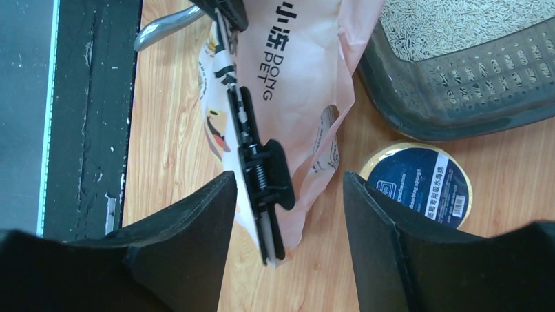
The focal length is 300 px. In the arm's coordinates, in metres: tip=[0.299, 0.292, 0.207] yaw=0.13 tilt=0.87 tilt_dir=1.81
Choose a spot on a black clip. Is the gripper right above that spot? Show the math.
Black clip: pixel (262, 158)
Going straight down, the gripper lands at: (281, 177)
Error right in the picture ≈ -0.010 m
Error up in the picture ≈ 0.010 m
Picture right, in the arm's axes = (cos(yaw), sin(yaw)) = (cos(0.13), sin(0.13)) = (0.992, 0.130)
Picture up, in the arm's axes = (-sin(yaw), cos(yaw)) = (-0.130, 0.992)
Move = error right · picture right + error up · picture up = -0.010 · (0.992, 0.130) + 0.010 · (-0.130, 0.992) = (-0.011, 0.009) m
New position = tip + move = (0.299, 0.292) + (-0.011, 0.009) = (0.288, 0.301) m
Length of the move = √((-0.011)² + 0.009²) = 0.014 m
Lined up (within 0.02 m)? 0.014 < 0.02, so yes
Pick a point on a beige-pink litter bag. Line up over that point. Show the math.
Beige-pink litter bag: pixel (303, 40)
Going straight down, the gripper lands at: (281, 177)
Error right in the picture ≈ 0.009 m
Error up in the picture ≈ 0.087 m
Picture right, in the arm's axes = (cos(yaw), sin(yaw)) = (cos(0.13), sin(0.13)) = (0.992, 0.130)
Picture up, in the arm's axes = (-sin(yaw), cos(yaw)) = (-0.130, 0.992)
Move = error right · picture right + error up · picture up = 0.009 · (0.992, 0.130) + 0.087 · (-0.130, 0.992) = (-0.002, 0.087) m
New position = tip + move = (0.299, 0.292) + (-0.002, 0.087) = (0.297, 0.379) m
Length of the move = √((-0.002)² + 0.087²) = 0.087 m
Lined up before the move (within 0.02 m)? 0.087 ≥ 0.02, so no
